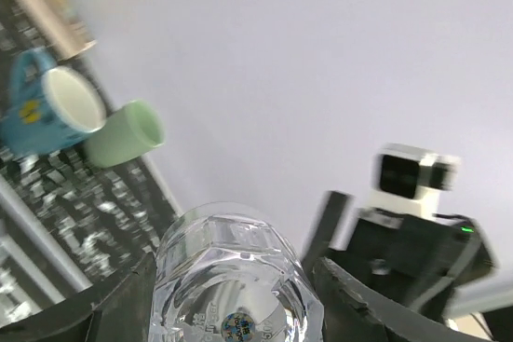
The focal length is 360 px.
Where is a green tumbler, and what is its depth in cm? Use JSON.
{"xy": [131, 132], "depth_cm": 52.3}
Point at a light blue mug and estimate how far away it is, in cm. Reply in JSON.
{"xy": [57, 109], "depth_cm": 39.1}
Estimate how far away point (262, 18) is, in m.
0.65
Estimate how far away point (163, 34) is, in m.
0.69
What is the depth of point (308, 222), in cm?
79.5
